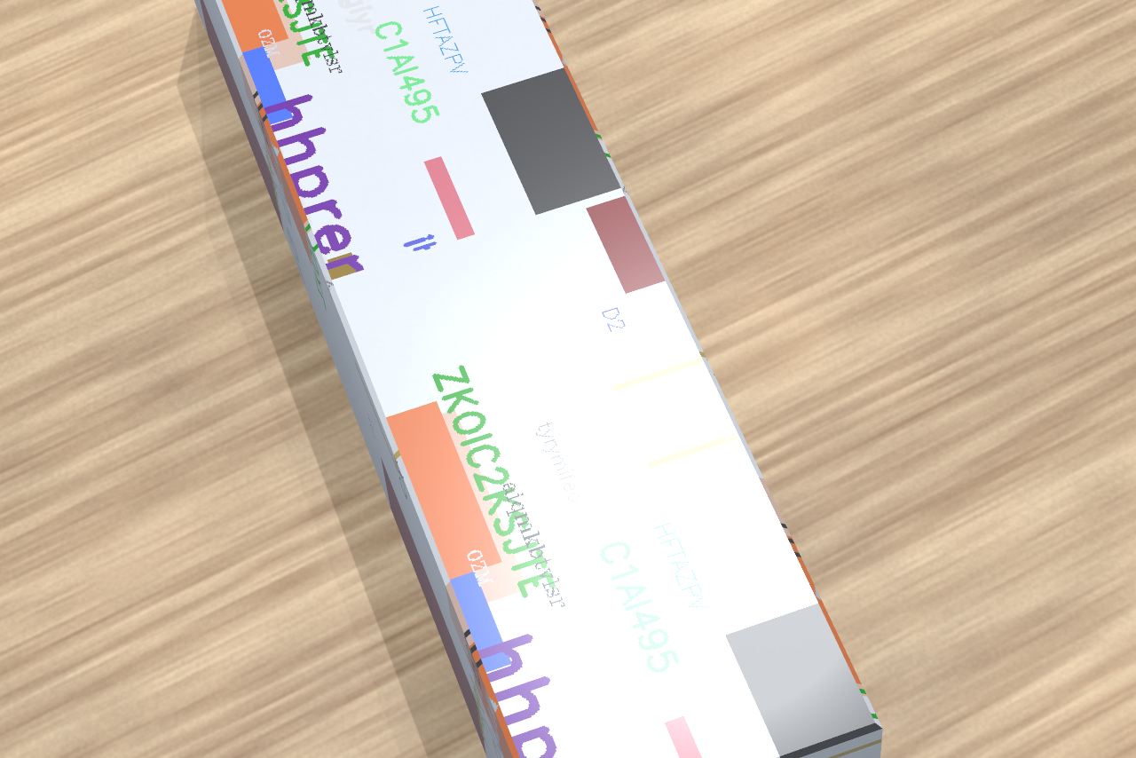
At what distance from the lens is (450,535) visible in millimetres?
423

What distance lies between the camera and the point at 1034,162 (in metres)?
0.500

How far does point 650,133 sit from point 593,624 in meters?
0.121

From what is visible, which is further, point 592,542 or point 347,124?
point 347,124

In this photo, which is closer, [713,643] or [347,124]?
[713,643]

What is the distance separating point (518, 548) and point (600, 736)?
0.032 metres

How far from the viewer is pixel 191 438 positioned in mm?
478

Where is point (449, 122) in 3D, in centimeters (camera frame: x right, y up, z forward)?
(-1.9, 4.0, 46.6)

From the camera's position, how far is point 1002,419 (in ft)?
1.548

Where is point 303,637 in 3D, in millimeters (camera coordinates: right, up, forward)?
(-40, -40, 456)

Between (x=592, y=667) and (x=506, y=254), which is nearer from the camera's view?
(x=592, y=667)

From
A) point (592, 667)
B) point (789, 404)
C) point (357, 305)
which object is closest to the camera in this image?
point (592, 667)

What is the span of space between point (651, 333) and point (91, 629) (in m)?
0.099

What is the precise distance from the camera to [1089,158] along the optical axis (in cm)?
50.0

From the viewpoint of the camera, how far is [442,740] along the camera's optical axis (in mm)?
445

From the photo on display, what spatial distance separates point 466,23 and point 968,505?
0.363ft

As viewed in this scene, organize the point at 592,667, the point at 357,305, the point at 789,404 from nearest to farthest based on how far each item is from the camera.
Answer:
the point at 592,667, the point at 357,305, the point at 789,404

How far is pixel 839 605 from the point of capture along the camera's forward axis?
1.491 feet

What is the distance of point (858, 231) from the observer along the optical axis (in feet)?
1.621

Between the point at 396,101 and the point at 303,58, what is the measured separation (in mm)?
18

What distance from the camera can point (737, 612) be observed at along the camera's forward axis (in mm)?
414

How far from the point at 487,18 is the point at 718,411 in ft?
0.277

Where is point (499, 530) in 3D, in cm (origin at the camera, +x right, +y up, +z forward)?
(-1.0, -2.2, 42.3)
